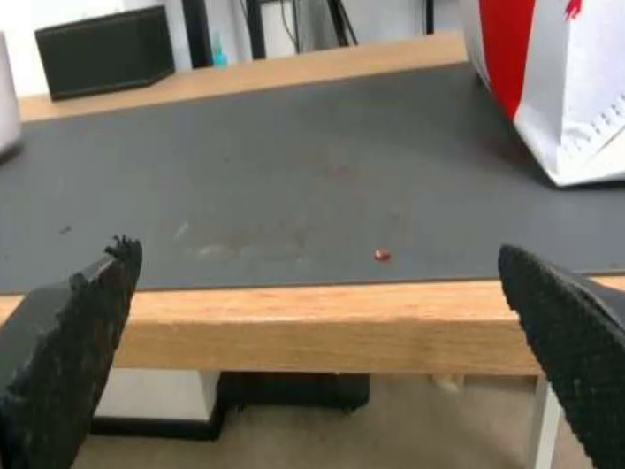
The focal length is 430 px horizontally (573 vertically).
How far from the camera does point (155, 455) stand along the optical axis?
1186mm

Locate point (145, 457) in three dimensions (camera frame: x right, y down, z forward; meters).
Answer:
(-0.475, 0.475, 1.185)

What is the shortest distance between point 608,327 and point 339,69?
579 mm

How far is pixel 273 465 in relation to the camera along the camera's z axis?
1112 millimetres

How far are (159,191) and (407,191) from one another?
19.9 cm

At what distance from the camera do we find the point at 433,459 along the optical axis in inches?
42.52

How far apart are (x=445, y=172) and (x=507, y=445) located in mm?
973

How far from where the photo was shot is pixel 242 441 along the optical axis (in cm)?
118.4

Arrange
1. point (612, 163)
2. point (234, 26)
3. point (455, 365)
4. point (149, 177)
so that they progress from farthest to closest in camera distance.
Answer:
point (234, 26)
point (149, 177)
point (612, 163)
point (455, 365)

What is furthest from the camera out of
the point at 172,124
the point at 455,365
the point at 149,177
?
the point at 172,124

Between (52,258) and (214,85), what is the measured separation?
0.432 m

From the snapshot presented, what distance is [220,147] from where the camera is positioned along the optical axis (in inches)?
16.54

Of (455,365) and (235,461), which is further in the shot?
(235,461)

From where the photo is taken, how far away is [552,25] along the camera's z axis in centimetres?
24.6

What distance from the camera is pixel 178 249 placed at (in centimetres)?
27.5

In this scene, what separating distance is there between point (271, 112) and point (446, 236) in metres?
0.291

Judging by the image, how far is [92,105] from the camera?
2.314 ft

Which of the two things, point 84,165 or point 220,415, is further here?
point 220,415

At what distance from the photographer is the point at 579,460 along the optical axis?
1044mm

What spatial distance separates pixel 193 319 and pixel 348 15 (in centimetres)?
303.7

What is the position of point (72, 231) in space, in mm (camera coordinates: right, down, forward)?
(-181, -2, 314)

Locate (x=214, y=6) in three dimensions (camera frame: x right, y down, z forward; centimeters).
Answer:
(-29.8, -51.8, 131.0)

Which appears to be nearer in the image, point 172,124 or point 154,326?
point 154,326
